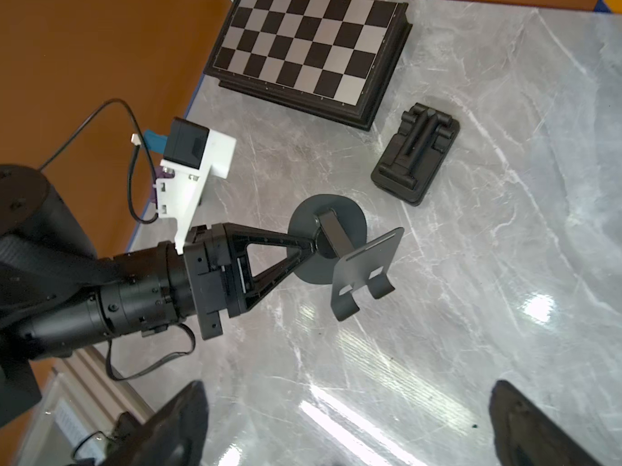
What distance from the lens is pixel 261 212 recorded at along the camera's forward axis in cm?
49.0

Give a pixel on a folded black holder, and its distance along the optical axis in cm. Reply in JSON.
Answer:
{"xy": [415, 154], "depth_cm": 35.4}

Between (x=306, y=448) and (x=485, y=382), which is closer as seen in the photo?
(x=485, y=382)

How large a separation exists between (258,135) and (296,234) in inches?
11.28

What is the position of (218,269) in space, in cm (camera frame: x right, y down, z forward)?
(-6.3, 2.3, 22.3)

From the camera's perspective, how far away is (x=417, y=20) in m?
0.410

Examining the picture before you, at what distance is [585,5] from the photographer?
31.8cm

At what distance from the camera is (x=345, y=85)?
0.407 m

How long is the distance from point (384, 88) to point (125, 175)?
51.2 cm

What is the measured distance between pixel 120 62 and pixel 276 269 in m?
0.498

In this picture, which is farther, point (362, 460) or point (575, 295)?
point (362, 460)

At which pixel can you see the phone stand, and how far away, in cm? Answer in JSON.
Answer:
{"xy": [338, 241], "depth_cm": 26.3}

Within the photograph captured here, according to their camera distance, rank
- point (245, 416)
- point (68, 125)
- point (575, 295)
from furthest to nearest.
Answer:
point (68, 125), point (245, 416), point (575, 295)

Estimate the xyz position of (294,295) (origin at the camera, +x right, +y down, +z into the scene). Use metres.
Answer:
(-0.021, 0.082, 0.441)

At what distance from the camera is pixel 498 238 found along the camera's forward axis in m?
0.326

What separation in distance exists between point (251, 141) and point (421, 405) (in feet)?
1.427

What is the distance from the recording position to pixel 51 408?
64.9 centimetres

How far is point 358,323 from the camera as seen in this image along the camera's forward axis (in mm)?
390

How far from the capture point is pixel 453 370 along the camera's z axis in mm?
330
